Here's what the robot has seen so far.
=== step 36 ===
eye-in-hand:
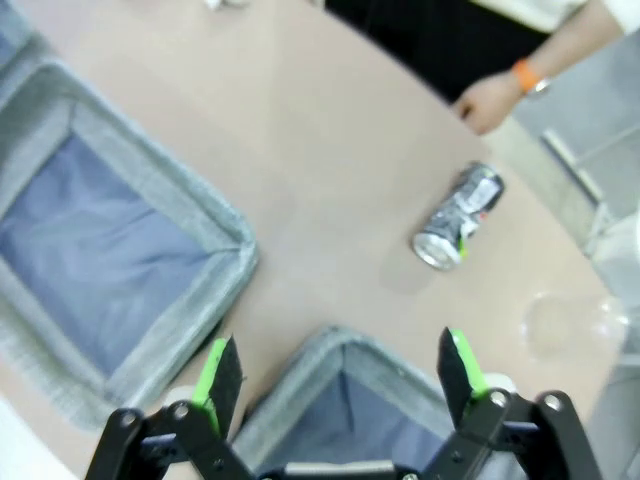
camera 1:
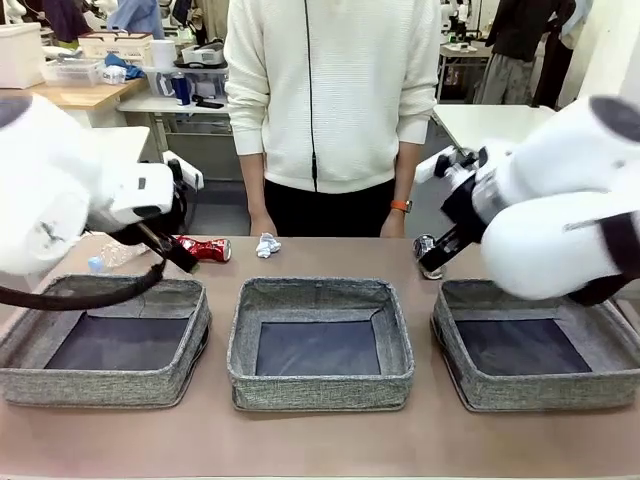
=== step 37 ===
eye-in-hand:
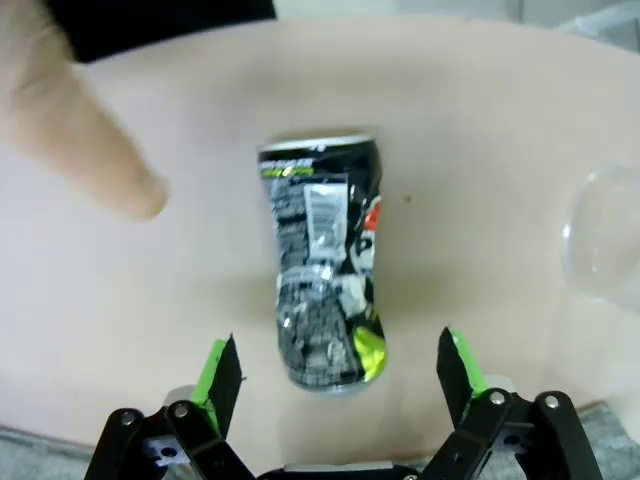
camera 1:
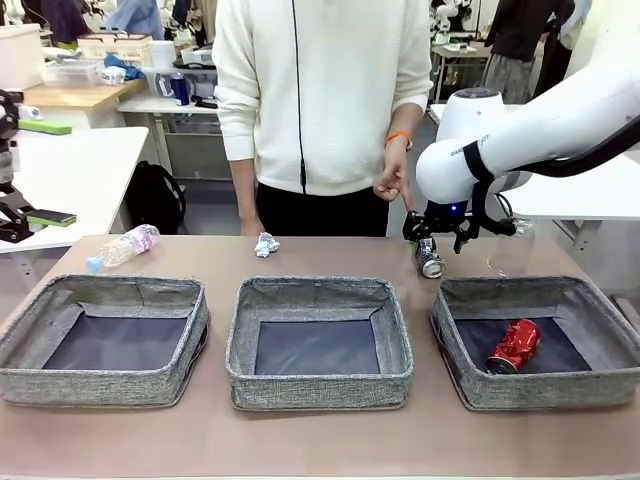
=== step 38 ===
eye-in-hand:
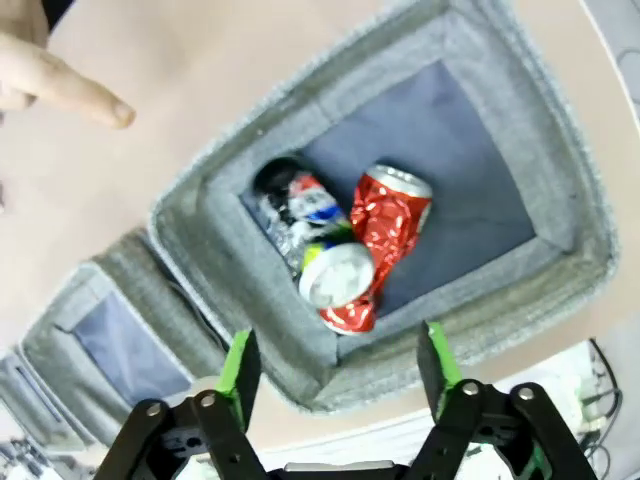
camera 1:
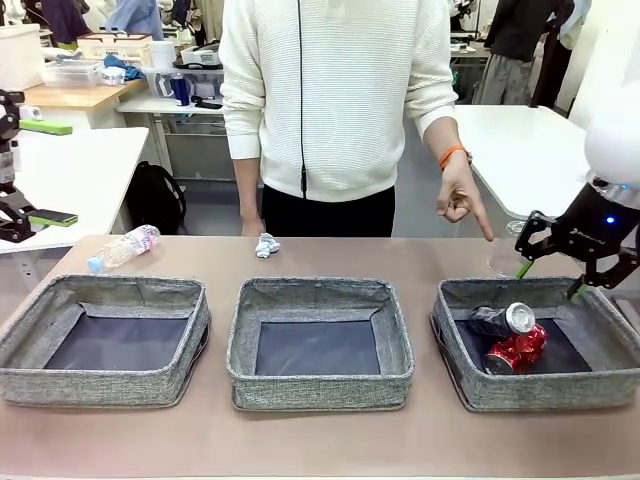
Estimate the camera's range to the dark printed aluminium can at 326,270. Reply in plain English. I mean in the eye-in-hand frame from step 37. The range from the camera to the dark printed aluminium can at 326,270 is 14.5 centimetres.
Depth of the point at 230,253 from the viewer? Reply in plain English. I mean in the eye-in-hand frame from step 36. The image puts the point at 230,253 at a depth of 31.3 centimetres.
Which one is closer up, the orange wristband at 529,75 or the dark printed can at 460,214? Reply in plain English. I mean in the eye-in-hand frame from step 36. Between the orange wristband at 529,75 and the dark printed can at 460,214, the one more in the foreground is the dark printed can.
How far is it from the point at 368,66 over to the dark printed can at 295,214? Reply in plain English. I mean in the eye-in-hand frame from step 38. The dark printed can at 295,214 lies at a distance from the point at 368,66 of about 12.3 centimetres.
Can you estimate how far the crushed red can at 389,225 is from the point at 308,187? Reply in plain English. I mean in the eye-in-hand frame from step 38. The point at 308,187 and the crushed red can at 389,225 sit about 6.5 centimetres from each other.
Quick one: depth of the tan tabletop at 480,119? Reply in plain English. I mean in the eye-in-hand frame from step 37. The camera is separated from the tan tabletop at 480,119 by 16.6 centimetres.
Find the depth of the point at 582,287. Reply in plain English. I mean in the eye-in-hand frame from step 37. Along the camera's viewing axis, the point at 582,287 is 18.9 centimetres out.
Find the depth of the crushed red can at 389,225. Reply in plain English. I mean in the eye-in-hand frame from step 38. Along the camera's viewing axis, the crushed red can at 389,225 is 24.9 centimetres out.
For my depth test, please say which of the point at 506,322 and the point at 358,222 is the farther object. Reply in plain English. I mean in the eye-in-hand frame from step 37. From the camera's viewpoint, the farther of the point at 506,322 and the point at 358,222 is the point at 506,322.
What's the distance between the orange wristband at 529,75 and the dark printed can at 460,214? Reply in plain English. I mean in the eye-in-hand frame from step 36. The Euclidean distance from the orange wristband at 529,75 to the dark printed can at 460,214 measures 26.5 centimetres.
